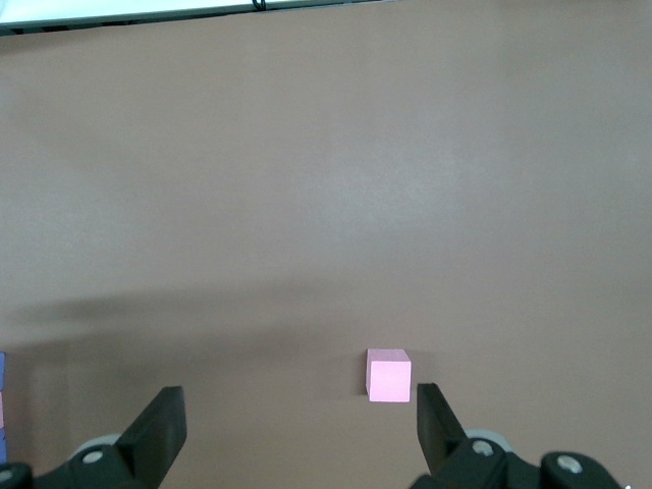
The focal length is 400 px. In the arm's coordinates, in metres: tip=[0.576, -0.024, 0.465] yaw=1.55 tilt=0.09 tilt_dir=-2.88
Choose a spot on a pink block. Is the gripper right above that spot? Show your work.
Pink block: at (388, 366)
Where the gripper would land: (326, 274)
Gap right in the picture ≈ 0.092 m
Gap up in the picture ≈ -0.130 m
Picture right, in the arm's axes = (cos(yaw), sin(yaw)) = (cos(1.55), sin(1.55)) = (0.021, 1.000)
Picture up, in the arm's axes = (-sin(yaw), cos(yaw)) = (-1.000, 0.021)
Move = gap right × picture right + gap up × picture up = 0.092 × (0.021, 1.000) + (-0.130) × (-1.000, 0.021) = (0.132, 0.089) m
New position = tip + move = (0.576, -0.024) + (0.132, 0.089) = (0.708, 0.065) m
Length of the move = √(0.132² + 0.089²) = 0.159 m
Lined up (within 0.02 m)? 0.159 ≥ 0.02, so no
